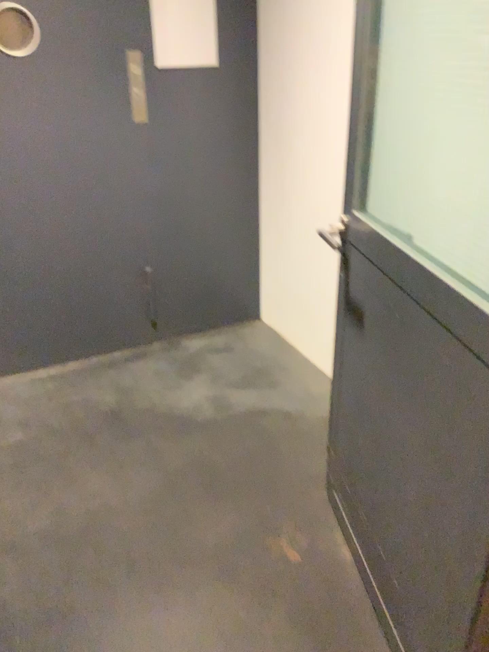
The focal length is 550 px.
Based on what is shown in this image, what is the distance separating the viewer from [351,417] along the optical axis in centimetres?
161

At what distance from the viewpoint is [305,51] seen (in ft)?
7.64

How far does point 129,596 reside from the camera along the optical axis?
5.27 ft

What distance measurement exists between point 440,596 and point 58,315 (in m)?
2.20

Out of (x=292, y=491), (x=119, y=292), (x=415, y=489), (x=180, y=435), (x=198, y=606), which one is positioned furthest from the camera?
(x=119, y=292)

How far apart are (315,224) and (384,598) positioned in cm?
159

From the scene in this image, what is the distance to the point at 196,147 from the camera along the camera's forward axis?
2.72 metres

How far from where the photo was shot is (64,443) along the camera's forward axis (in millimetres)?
2271

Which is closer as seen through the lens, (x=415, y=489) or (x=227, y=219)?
(x=415, y=489)

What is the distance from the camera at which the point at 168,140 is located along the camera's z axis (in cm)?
265

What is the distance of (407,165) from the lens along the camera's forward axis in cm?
111

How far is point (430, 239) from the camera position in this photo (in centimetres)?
104

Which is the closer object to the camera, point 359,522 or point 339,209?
point 359,522

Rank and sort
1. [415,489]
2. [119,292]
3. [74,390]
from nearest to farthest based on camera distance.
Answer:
1. [415,489]
2. [74,390]
3. [119,292]

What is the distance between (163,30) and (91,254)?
1.08 meters

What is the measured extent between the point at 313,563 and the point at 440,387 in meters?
0.94

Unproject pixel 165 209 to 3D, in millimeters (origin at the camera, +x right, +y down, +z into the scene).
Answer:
(-396, -560, 2781)

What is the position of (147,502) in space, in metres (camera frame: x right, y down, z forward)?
(-0.34, 0.66, 1.96)

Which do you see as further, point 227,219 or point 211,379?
point 227,219

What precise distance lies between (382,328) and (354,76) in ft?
2.04

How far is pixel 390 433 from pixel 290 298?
165 cm

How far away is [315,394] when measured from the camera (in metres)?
2.57

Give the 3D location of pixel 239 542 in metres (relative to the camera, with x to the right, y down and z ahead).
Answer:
(-0.01, 0.73, 1.77)
